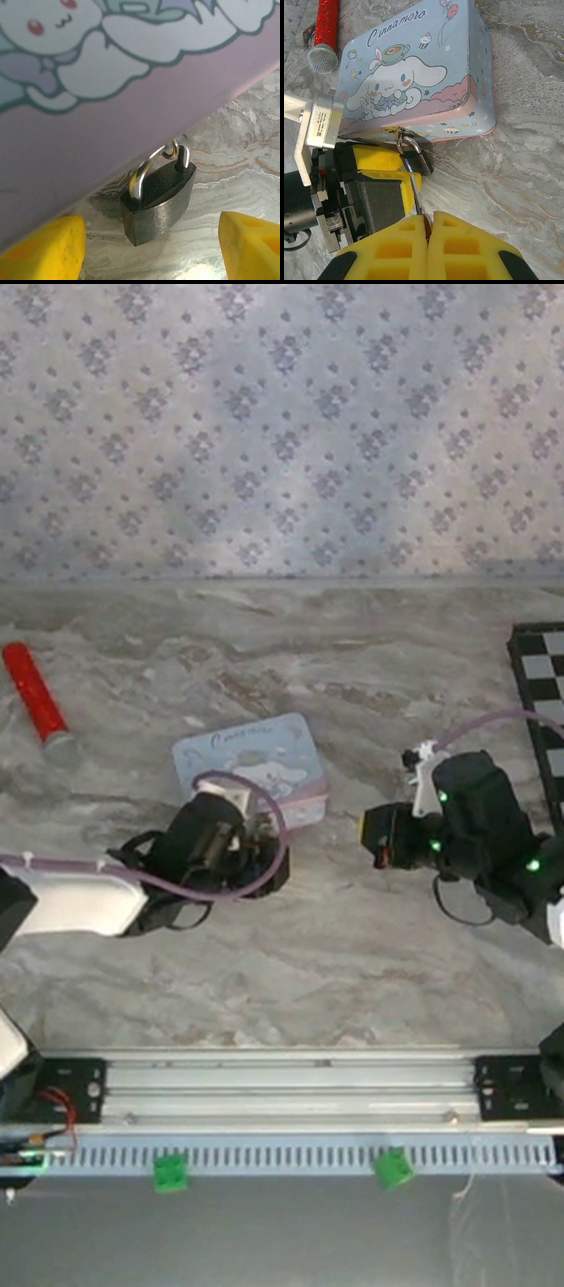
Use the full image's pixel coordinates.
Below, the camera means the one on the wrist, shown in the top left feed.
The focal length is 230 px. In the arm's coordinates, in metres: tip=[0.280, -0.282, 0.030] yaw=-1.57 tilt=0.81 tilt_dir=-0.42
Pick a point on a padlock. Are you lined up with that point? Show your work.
Padlock: pixel (158, 197)
Going straight down, the gripper lands at: (149, 225)
Gap right in the picture ≈ -0.001 m
Gap up in the picture ≈ 0.011 m
Picture right, in the arm's axes = (cos(yaw), sin(yaw)) = (cos(-1.57), sin(-1.57)) = (0.001, -1.000)
Picture up, in the arm's axes = (-sin(yaw), cos(yaw)) = (1.000, 0.001)
Move = gap right · picture right + gap up · picture up = -0.001 · (0.001, -1.000) + 0.011 · (1.000, 0.001) = (0.011, 0.001) m
New position = tip + move = (0.280, -0.282) + (0.011, 0.001) = (0.291, -0.281) m
Length of the move = √(0.011² + 0.001²) = 0.011 m
Lined up (within 0.02 m)? 0.011 < 0.02, so yes
